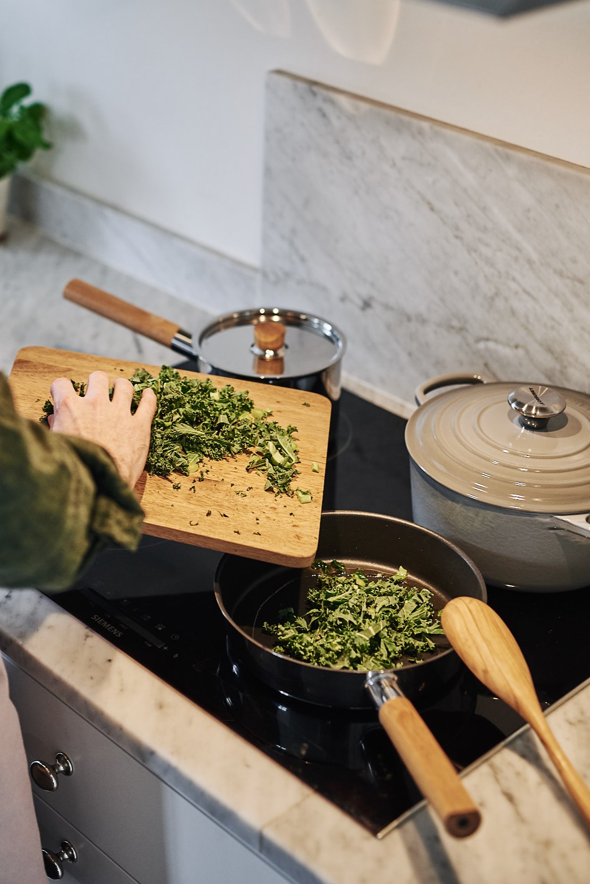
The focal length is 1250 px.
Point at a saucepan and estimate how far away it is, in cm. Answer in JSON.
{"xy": [348, 686], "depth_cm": 108.4}
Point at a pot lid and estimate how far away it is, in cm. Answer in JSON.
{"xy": [270, 344], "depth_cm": 146.6}
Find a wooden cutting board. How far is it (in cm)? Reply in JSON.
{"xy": [224, 482], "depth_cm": 121.7}
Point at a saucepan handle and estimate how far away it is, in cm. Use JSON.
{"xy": [424, 757], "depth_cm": 98.4}
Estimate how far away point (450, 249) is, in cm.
148.0
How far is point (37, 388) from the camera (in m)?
1.30
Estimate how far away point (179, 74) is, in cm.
175.2
